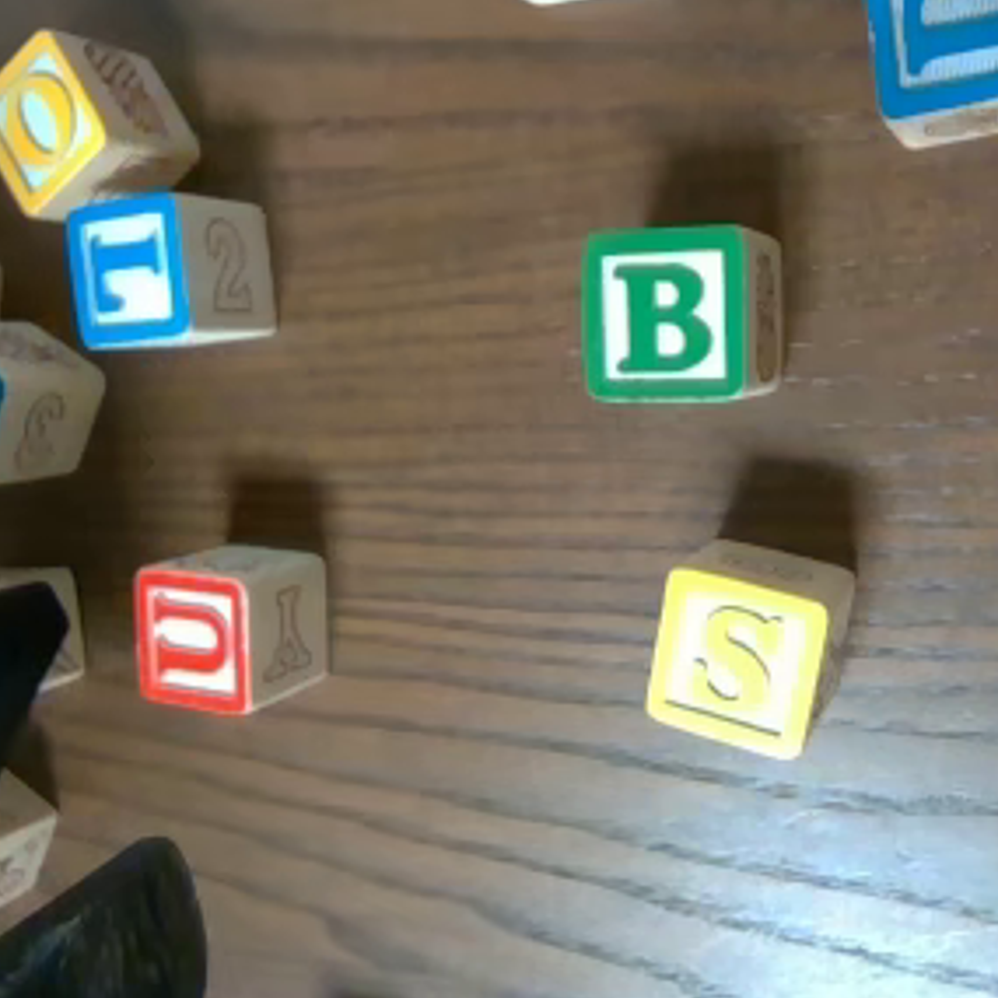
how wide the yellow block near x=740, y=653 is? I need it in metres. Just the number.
0.029
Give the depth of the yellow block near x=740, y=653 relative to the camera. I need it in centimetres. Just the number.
20.3
